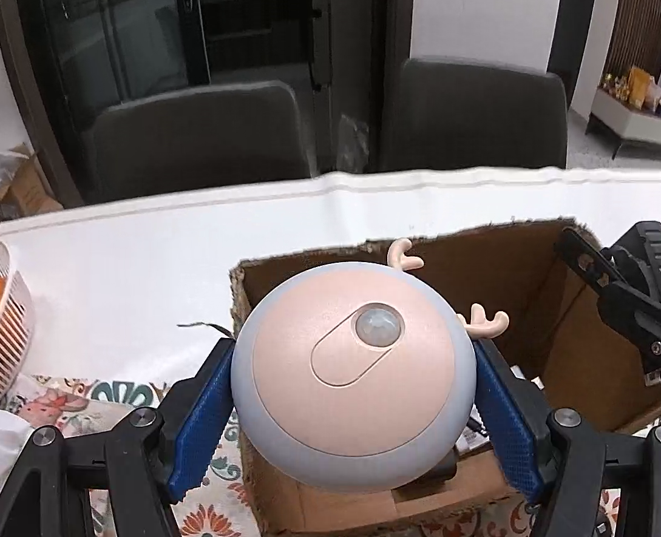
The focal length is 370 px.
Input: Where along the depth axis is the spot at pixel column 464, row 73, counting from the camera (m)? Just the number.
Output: 0.595
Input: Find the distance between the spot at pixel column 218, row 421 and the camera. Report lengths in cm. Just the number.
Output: 9.2
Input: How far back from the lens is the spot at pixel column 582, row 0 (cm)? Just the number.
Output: 176.8
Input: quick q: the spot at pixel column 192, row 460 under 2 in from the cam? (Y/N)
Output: N
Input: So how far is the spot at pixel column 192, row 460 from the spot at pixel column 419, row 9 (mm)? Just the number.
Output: 1304
